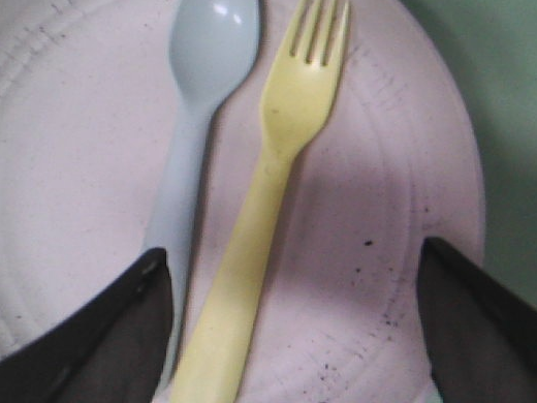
> Which way, left or right, should the plate at (71,95) be pushed, as seen from the camera, to bring it to the middle of the picture?
right
> If a laser pointer held at the spoon at (214,45) put its dot on the fork at (298,95), in which direction across the image was it shining, right or left?
right
> Looking from the camera, where would a wedge on the spoon at (214,45) stop it from drifting sideways into the fork at (298,95), left or right?
right
